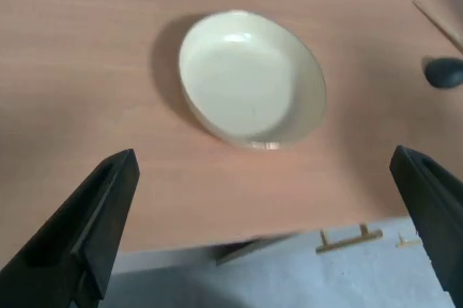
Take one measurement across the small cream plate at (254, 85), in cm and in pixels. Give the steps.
Real size ≈ 13.8 cm
Edge pixels: (194, 25), (305, 136)
Size in pixels = √((305 − 194)² + (136 − 25)²) = 157 px
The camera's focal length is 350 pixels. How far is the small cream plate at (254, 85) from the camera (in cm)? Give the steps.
Depth = focal length × real size ÷ size in pixels = 350 × 13.8 ÷ 157 = 30.8 cm
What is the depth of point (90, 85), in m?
0.28
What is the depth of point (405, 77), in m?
0.42
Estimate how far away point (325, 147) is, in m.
0.34
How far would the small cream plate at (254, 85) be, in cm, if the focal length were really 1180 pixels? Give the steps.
Depth = focal length × real size ÷ size in pixels = 1180 × 13.8 ÷ 157 = 103.7 cm
